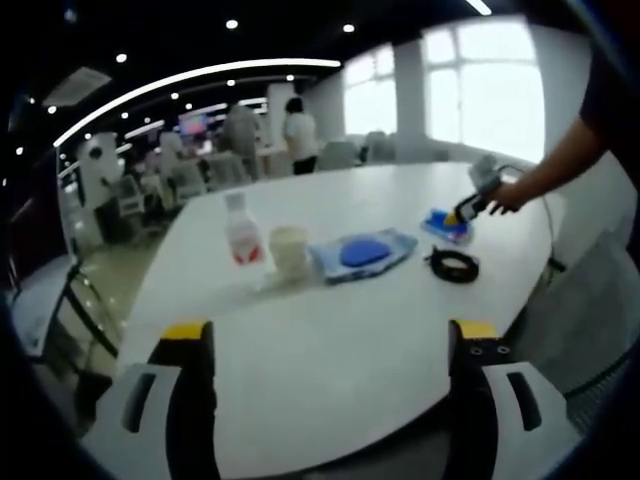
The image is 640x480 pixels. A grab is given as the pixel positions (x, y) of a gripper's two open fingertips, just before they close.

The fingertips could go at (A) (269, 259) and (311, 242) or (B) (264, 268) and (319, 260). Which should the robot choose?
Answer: A

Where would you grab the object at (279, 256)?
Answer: [[265, 253], [313, 245]]

